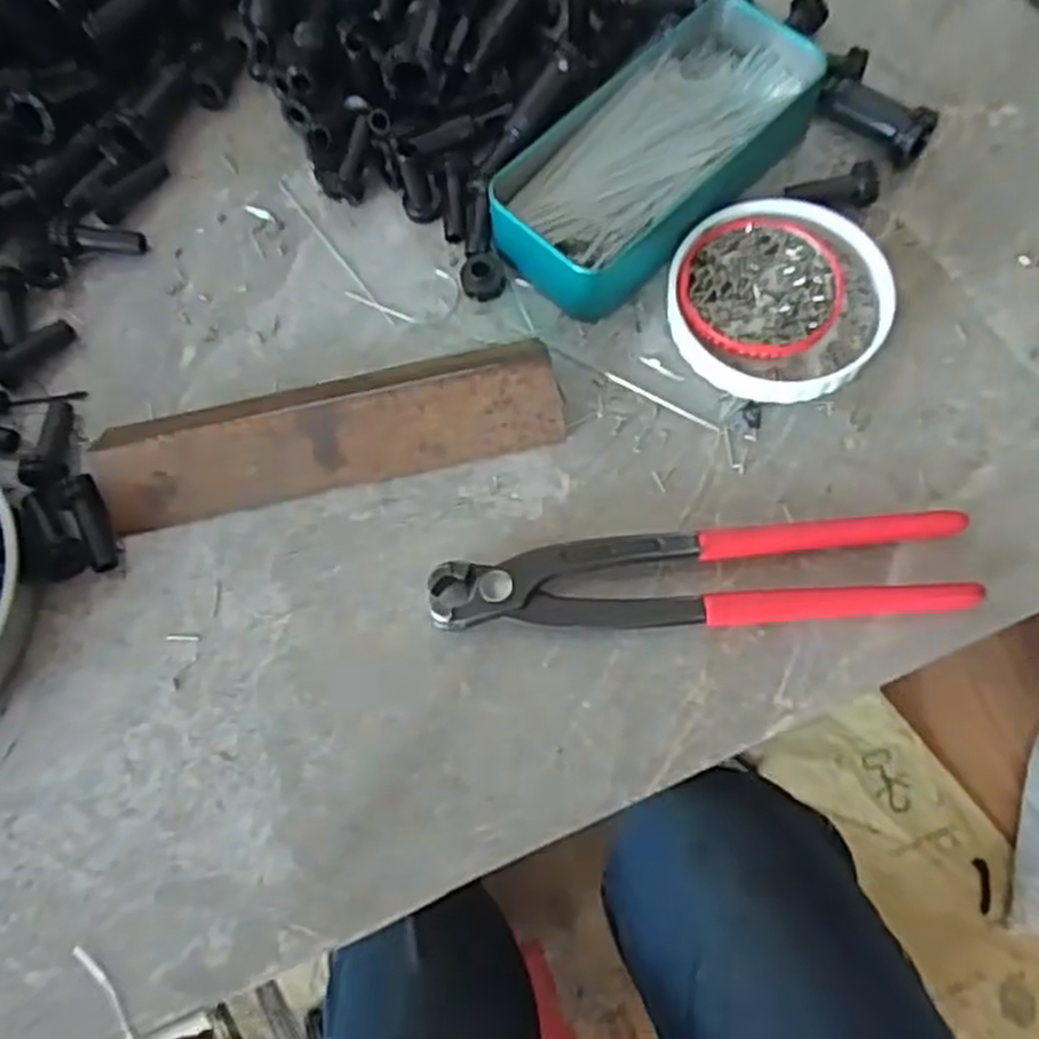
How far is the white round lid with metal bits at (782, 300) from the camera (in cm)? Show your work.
Edges: (666, 300), (897, 300)
Physical size ≈ 9.5 cm
Size in pixels = 897 - 666 = 231 px
Focal length ≈ 920 px
Depth = focal length * physical size / size in pixels = 920 * 9.5 / 231 = 37.8 cm
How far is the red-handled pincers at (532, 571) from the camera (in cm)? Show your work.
Edges: (438, 624), (977, 585)
Physical size ≈ 20.4 cm
Size in pixels = sqrt((977 - 438)^2 + (624 - 585)^2) = 540 px
Depth = focal length * physical size / size in pixels = 920 * 20.4 / 540 = 34.8 cm
